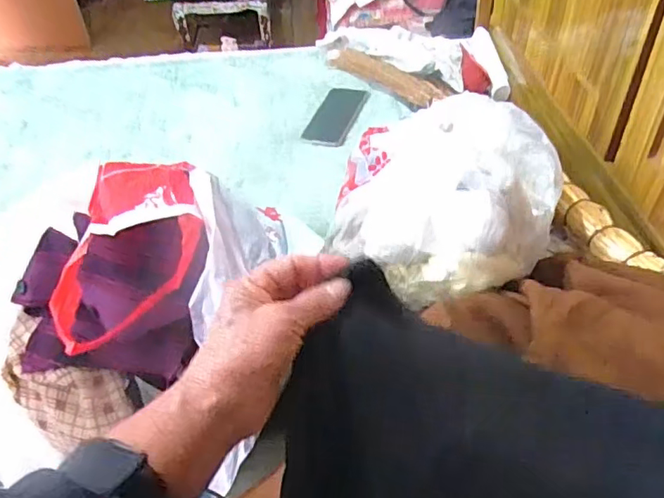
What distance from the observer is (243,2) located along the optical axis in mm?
2490

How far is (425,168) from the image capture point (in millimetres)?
546

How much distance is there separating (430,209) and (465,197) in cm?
3.6

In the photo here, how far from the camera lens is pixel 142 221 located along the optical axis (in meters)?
0.42

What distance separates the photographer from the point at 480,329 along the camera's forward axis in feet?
1.57

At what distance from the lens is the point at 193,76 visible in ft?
3.85

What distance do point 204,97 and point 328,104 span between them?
25.1 centimetres

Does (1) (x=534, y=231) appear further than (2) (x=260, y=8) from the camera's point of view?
No

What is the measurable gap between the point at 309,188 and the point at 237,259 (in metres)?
0.40

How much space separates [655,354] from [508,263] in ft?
0.51

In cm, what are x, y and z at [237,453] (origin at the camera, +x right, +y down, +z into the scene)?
(-8.0, 17.5, 47.2)

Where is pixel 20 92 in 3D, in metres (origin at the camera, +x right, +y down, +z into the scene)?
(-0.638, -0.322, 1.164)

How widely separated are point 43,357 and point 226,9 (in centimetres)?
234.2

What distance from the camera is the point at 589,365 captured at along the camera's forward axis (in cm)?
46.3

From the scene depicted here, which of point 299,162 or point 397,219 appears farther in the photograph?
point 299,162

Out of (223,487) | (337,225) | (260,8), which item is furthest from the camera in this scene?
(260,8)

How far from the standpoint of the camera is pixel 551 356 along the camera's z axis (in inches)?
18.12

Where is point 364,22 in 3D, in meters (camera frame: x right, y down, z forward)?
(0.129, -0.883, 2.126)

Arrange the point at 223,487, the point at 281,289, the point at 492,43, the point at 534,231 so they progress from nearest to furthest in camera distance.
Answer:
the point at 281,289, the point at 223,487, the point at 534,231, the point at 492,43

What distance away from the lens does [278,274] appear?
343 mm

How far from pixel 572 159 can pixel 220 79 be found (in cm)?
71.0

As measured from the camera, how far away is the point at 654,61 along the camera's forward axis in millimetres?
609
